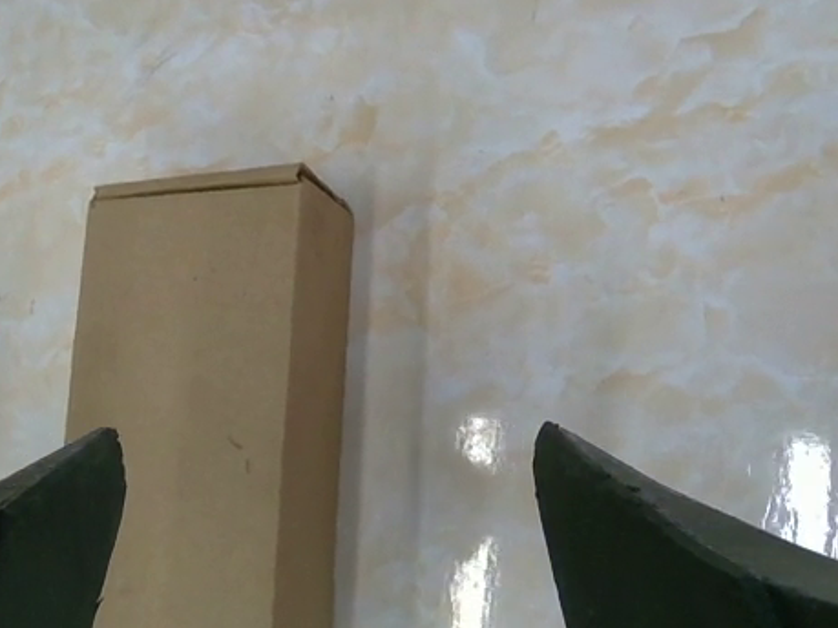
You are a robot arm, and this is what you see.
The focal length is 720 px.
Does the direction the gripper faces take it within 2 inches of the box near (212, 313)?
no
Is the gripper going to be short of the box even after moving 5 inches in the direction it points?
no
